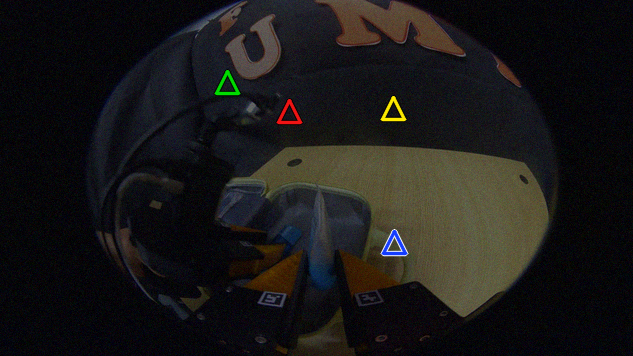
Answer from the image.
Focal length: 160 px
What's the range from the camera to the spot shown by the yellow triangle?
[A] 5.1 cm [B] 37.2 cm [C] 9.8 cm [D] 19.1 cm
[B] 37.2 cm
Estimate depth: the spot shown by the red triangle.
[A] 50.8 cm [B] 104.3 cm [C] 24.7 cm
[A] 50.8 cm
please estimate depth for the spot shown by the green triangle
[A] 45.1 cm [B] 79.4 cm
[A] 45.1 cm
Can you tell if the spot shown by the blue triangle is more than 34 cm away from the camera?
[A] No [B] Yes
[A] No
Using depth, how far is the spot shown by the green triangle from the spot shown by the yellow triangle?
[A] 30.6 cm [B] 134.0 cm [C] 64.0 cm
[C] 64.0 cm
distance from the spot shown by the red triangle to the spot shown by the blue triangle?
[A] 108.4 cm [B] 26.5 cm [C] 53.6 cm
[C] 53.6 cm
